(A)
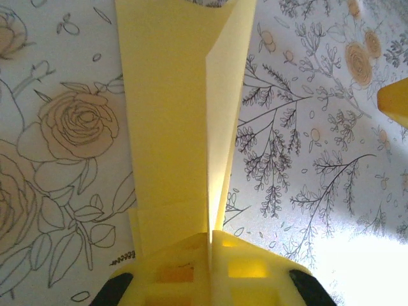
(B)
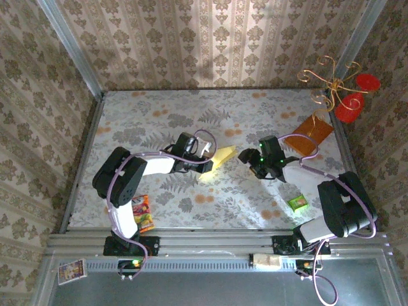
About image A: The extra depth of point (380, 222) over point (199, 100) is 8.2 cm.
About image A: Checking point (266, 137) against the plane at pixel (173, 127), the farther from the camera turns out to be point (266, 137).
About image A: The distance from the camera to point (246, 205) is 12.6 cm.
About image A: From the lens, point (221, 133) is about 11.7 cm away.
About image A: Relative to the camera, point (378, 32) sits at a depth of 23.9 cm.
